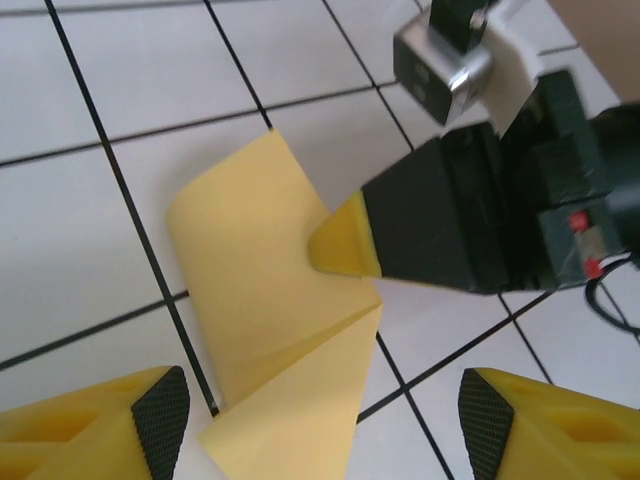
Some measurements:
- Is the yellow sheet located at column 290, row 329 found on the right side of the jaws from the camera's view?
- No
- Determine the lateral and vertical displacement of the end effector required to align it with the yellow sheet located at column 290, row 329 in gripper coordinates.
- 0.014 m to the left, then 0.039 m down
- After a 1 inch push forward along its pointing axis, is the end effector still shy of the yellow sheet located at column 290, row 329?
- Yes
